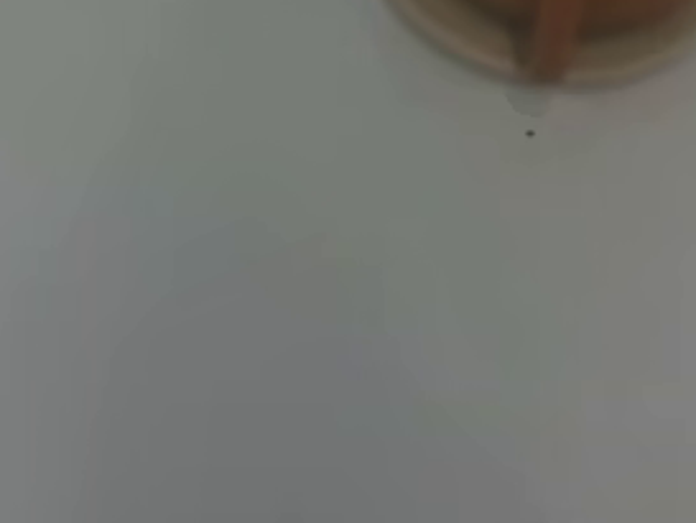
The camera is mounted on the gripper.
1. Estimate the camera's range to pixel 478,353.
Approx. 407 mm.
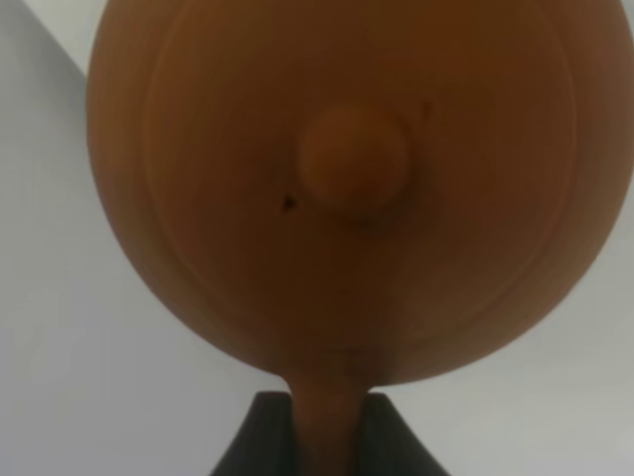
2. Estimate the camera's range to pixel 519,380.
Approx. 250 mm.
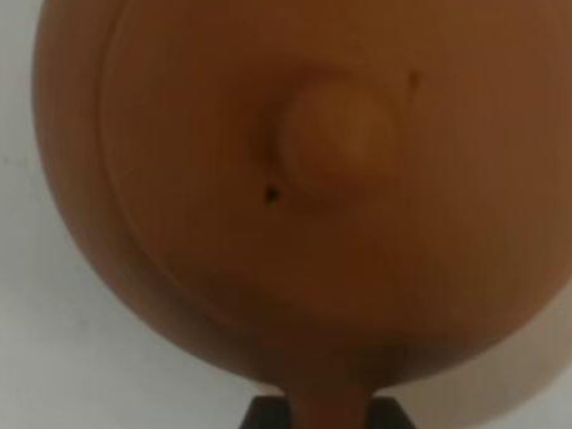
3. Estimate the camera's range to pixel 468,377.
Approx. 181 mm.
